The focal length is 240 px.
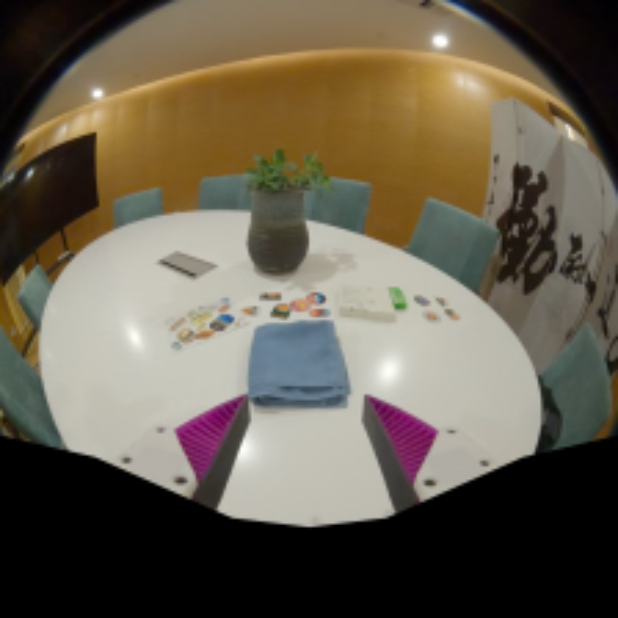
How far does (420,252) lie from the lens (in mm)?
1284

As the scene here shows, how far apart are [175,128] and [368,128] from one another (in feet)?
8.388

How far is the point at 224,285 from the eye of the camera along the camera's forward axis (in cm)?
73.3

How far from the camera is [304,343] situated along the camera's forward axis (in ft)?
1.624

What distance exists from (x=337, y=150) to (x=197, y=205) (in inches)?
81.43

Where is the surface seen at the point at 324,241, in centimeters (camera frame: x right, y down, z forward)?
(6.6, -29.9, 105.4)

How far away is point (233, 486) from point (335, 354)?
0.314m

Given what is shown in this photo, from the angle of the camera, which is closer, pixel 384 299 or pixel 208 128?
pixel 384 299

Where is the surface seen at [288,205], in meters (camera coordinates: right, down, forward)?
(-0.061, -0.296, 0.653)

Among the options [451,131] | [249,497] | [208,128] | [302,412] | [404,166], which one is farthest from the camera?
[208,128]

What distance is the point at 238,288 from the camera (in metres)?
0.718

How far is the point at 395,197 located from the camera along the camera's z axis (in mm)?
2365

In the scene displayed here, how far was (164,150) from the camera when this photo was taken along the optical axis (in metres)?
2.328

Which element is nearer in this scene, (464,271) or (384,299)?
(384,299)

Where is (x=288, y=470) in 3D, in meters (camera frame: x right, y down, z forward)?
(-0.033, 0.255, 0.316)

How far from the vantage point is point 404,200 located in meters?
2.330

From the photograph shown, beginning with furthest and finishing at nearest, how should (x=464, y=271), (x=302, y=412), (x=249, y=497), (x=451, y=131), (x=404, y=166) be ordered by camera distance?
(x=404, y=166) → (x=451, y=131) → (x=464, y=271) → (x=302, y=412) → (x=249, y=497)

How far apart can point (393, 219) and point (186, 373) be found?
2.662 metres

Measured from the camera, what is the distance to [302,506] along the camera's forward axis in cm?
26.5

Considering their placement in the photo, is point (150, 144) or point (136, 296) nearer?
point (136, 296)

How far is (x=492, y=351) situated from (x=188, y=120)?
3834 millimetres

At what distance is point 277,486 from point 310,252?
829mm

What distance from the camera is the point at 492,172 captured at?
1024mm
